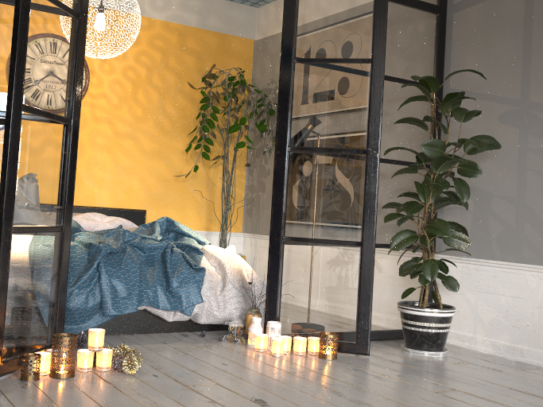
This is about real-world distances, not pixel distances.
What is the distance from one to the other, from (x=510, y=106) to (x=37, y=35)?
2.99 metres

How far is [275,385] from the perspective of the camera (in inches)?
132

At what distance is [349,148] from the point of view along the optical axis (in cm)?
427

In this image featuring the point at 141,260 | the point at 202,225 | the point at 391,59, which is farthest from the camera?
the point at 202,225

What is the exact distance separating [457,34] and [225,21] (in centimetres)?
287

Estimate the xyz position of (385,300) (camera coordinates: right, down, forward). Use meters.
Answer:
(0.78, 0.66, 4.86)

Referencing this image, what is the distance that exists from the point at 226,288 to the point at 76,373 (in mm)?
1467

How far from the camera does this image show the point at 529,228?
4453mm

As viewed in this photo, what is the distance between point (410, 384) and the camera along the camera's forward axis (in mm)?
3584

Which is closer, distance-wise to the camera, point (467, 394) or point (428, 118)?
point (467, 394)

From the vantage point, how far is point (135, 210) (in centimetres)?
656

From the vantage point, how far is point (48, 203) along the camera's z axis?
3415 mm

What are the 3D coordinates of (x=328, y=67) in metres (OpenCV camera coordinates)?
(0.35, -0.84, 4.31)

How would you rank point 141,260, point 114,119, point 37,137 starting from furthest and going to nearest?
point 114,119
point 141,260
point 37,137

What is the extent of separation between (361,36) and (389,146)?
0.90 metres

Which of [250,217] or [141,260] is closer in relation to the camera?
[141,260]

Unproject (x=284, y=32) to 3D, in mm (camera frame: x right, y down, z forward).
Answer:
(79, -1065, 4359)

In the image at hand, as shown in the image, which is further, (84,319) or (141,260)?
(141,260)

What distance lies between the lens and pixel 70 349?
10.5 ft

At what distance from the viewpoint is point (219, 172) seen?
7.15m

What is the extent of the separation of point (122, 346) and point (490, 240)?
2520 mm

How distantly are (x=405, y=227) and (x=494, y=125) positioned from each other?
909 millimetres

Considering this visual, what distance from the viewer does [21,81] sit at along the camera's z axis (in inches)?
121
